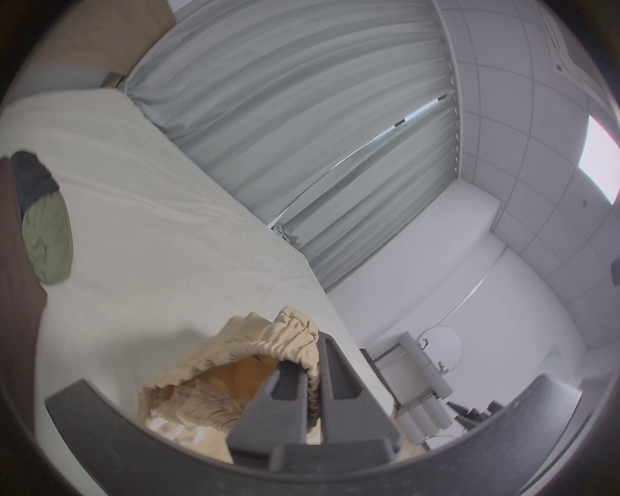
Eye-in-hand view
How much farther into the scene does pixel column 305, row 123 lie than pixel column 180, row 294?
About 0.65 metres.
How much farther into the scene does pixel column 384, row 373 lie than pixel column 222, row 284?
About 1.47 metres.
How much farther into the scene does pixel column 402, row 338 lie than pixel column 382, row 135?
About 0.63 metres.
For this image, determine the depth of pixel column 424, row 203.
About 2.00 metres.
